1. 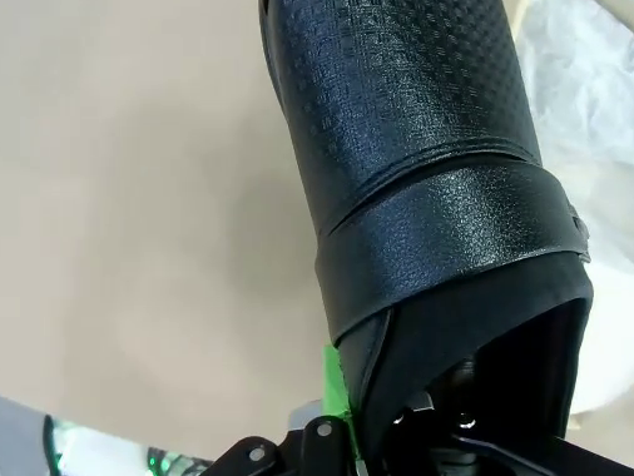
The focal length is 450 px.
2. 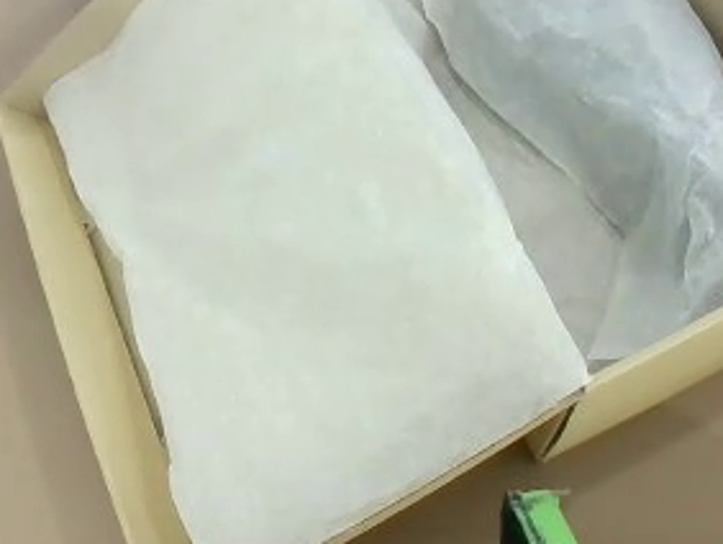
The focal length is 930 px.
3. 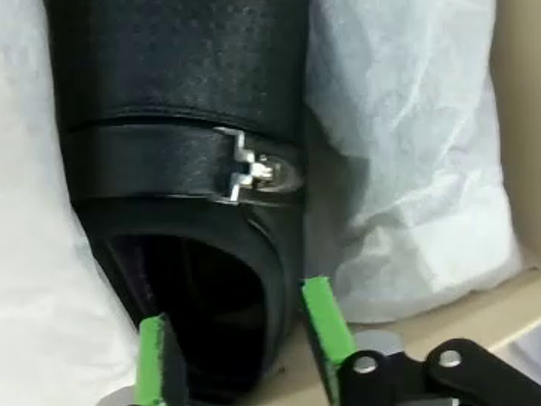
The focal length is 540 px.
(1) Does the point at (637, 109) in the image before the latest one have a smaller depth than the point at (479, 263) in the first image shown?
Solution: no
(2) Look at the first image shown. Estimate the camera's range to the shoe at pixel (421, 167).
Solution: 9.3 cm
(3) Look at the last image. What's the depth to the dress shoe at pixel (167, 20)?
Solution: 14.8 cm
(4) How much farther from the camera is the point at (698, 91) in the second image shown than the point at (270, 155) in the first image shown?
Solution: 7.3 cm
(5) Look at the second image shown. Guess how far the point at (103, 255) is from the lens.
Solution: 54.2 cm
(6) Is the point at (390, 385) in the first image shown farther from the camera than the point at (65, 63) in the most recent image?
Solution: no
